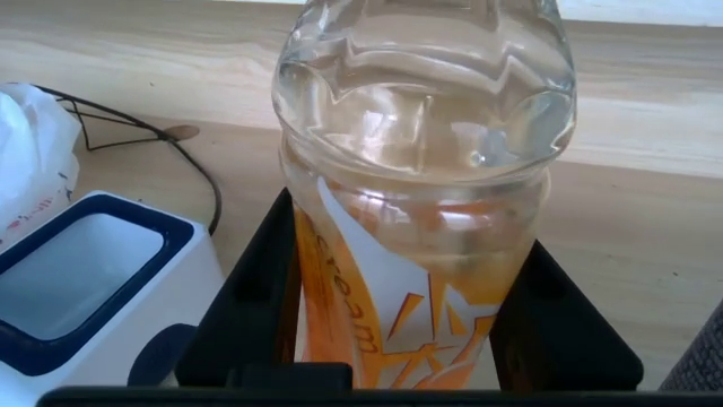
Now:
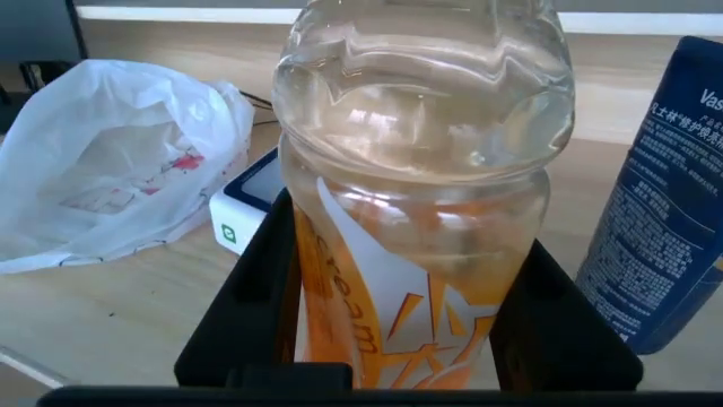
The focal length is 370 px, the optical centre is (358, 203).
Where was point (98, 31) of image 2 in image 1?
out of view
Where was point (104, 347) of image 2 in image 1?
out of view
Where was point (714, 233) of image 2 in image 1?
out of view
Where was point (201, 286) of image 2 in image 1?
out of view
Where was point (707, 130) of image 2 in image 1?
out of view
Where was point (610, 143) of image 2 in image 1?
[572, 164]
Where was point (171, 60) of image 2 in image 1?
out of view
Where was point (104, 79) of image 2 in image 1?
out of view
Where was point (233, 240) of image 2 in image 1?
out of view
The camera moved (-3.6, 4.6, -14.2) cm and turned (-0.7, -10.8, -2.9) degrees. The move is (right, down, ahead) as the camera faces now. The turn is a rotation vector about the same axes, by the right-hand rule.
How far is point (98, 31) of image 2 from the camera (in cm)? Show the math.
In image 1: out of view, so can't triangulate
Depth by eye: about 72.1 cm
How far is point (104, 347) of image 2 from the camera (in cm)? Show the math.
In image 1: out of view, so can't triangulate
Depth by eye: about 28.3 cm
